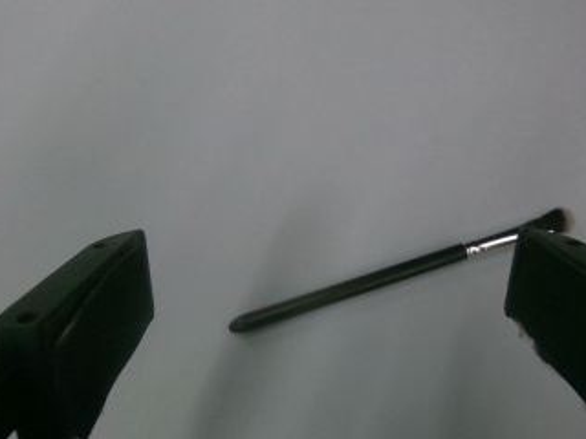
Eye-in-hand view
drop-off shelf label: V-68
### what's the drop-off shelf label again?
the drop-off shelf label is V-68.

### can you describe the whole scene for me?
it's a dim view of a plain, light grey surface with one slender dark brush lying at a slant, its bristles toward the right. two dark gripper fingers come in from the lower left and right edges, and there are soft shadows on the surface.

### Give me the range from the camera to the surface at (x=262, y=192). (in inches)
7.0

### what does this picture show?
a slim black brush with a silver band lies on a plain pale grey surface, with dark gripper fingers at the sides.

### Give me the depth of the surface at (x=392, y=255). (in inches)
6.8

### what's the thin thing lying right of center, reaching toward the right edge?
a black makeup-style brush

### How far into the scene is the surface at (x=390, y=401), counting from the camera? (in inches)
6.2

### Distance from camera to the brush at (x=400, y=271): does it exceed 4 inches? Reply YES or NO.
YES

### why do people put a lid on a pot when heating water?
it traps the heat so the water boils faster.

